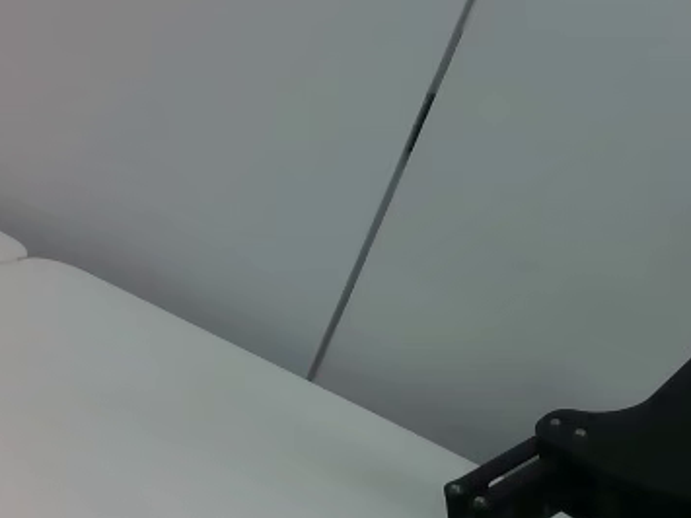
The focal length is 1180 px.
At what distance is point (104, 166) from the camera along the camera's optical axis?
842 mm

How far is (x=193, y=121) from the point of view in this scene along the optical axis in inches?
32.20

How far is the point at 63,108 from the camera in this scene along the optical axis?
84.3 cm

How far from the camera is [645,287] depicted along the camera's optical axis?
2.460ft

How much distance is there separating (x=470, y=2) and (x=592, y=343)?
0.761 feet

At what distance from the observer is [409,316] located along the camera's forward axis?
0.80 m

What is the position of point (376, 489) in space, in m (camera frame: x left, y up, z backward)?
(-0.017, -0.129, -0.656)

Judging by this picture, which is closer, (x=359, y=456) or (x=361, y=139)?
(x=359, y=456)

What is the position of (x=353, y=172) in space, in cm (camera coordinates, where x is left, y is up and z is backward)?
(-0.5, 5.8, -79.2)

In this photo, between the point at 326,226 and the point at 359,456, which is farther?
the point at 326,226

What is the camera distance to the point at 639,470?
1.057ft

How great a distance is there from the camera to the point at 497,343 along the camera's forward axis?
30.78 inches

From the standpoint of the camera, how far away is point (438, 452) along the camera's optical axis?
75.1cm

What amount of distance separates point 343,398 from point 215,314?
0.12m

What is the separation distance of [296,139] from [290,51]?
0.188ft

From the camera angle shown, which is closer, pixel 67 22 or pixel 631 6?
pixel 631 6

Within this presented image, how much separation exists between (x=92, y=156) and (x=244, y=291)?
14.3 cm

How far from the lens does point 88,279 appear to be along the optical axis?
31.82 inches

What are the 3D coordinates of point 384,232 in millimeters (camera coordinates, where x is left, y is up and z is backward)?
(-26, 18, -792)

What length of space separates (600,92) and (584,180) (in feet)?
0.18

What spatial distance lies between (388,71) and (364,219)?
0.323ft
